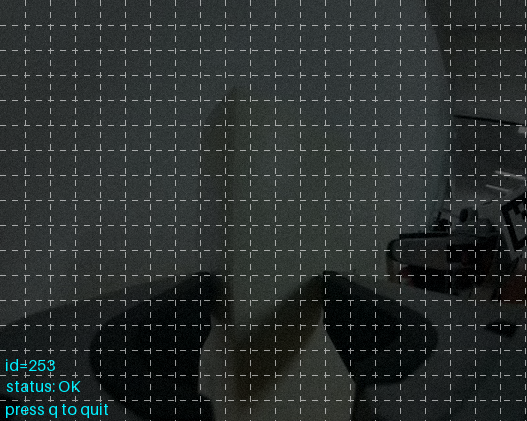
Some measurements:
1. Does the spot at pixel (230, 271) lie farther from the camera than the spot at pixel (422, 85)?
no
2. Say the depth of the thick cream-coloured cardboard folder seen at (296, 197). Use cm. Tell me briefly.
Somewhere near 10.4cm.
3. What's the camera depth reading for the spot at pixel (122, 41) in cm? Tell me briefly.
Roughly 17.7cm.
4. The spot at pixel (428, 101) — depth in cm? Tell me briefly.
Roughly 94.1cm from the viewpoint.
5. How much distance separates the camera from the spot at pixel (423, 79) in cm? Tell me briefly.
Depth: 80.1cm.
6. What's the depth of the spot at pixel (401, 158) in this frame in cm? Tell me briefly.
Maybe 82.9cm.
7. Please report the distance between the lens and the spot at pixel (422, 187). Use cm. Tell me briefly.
Estimated at 129.9cm.
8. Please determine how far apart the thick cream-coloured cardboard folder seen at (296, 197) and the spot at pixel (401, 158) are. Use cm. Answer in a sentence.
I'd say 100.6cm.
